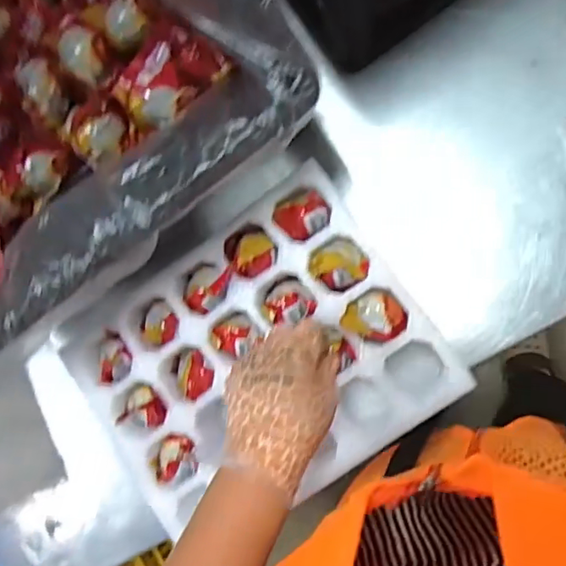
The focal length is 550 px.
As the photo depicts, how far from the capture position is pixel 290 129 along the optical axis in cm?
38.9

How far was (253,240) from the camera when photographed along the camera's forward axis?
0.500 metres

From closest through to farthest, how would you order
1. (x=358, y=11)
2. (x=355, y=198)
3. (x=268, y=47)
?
(x=268, y=47)
(x=358, y=11)
(x=355, y=198)

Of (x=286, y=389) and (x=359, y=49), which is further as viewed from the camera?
(x=359, y=49)

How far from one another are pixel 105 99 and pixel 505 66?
365mm

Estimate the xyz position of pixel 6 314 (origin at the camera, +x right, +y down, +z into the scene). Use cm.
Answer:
(-20.5, 2.3, 42.4)

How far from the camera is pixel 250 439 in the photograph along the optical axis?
392 millimetres

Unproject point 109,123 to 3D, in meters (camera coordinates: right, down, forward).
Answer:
(-0.143, -0.132, 0.470)

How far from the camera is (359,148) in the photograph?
57.7 centimetres

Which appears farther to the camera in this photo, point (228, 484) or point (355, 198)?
point (355, 198)

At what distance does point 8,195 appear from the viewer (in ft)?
1.709

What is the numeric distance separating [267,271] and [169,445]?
0.181 meters

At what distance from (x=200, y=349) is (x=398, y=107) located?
31.0cm

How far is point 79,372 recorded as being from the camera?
1.734 ft

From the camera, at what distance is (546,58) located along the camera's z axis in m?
0.505

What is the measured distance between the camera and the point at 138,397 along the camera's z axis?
1.692 feet

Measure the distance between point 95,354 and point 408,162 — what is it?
363 mm

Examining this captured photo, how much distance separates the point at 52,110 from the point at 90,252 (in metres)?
0.165

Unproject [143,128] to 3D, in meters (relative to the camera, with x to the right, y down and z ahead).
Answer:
(-0.117, -0.131, 0.478)

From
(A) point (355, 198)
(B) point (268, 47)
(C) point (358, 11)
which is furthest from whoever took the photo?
(A) point (355, 198)

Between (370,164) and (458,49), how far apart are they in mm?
136

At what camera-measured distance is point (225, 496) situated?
37.2 cm

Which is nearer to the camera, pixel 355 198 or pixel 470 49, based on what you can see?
pixel 470 49
